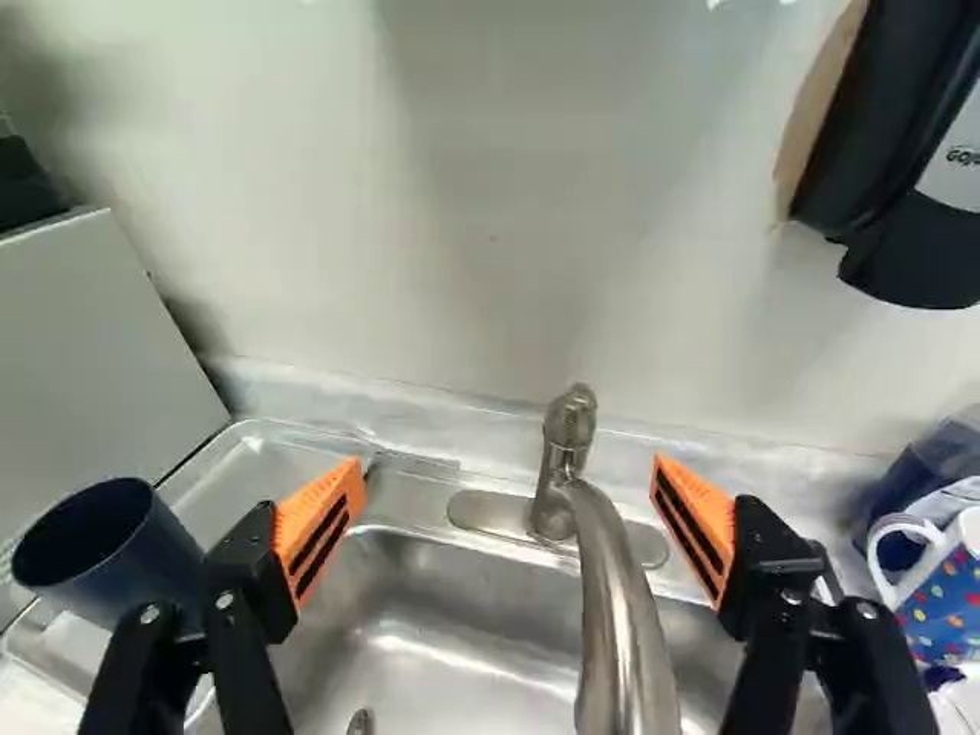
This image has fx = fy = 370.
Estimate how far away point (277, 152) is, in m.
0.35
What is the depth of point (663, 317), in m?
0.37
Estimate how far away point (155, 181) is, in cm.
40.4
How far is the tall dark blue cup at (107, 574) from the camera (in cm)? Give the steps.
Real size ~ 10.7 cm
Edge pixels: (107, 481), (107, 628)
Size in pixels = 628 - 481 = 147 px
Depth = focal length * real size / size in pixels = 370 * 10.7 / 147 = 26.9 cm
